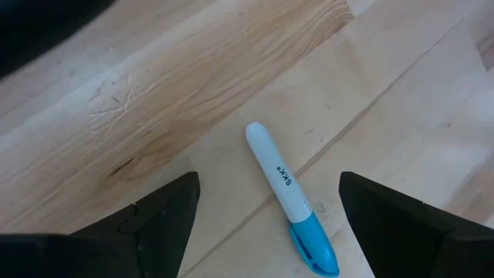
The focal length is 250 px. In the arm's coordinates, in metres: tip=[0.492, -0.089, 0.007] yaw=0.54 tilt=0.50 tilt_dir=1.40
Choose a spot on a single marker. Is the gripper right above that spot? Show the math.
Single marker: at (282, 181)
Going straight down, the gripper lands at: (262, 181)
Gap right in the picture ≈ 0.007 m
Gap up in the picture ≈ 0.000 m
Picture right, in the arm's axes = (cos(yaw), sin(yaw)) = (cos(0.54), sin(0.54)) = (0.858, 0.514)
Picture up, in the arm's axes = (-sin(yaw), cos(yaw)) = (-0.514, 0.858)
Move = gap right · picture right + gap up · picture up = 0.007 · (0.858, 0.514) + 0.000 · (-0.514, 0.858) = (0.006, 0.004) m
Target = tip + move = (0.492, -0.089) + (0.006, 0.004) = (0.498, -0.085) m
Length of the move = √(0.006² + 0.004²) = 0.007 m
Lined up (within 0.02 m)? 0.007 < 0.02, so yes
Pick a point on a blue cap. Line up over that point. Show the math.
Blue cap: at (313, 243)
Going straight down, the gripper lands at: (262, 181)
Gap right in the picture ≈ 0.025 m
Gap up in the picture ≈ -0.030 m
Picture right, in the arm's axes = (cos(yaw), sin(yaw)) = (cos(0.54), sin(0.54)) = (0.858, 0.514)
Picture up, in the arm's axes = (-sin(yaw), cos(yaw)) = (-0.514, 0.858)
Move = gap right · picture right + gap up · picture up = 0.025 · (0.858, 0.514) + (-0.030) · (-0.514, 0.858) = (0.037, -0.013) m
Target = tip + move = (0.492, -0.089) + (0.037, -0.013) = (0.529, -0.102) m
Length of the move = √(0.037² + (-0.013)²) = 0.039 m
Lined up already (within 0.02 m)? 0.039 ≥ 0.02, so no
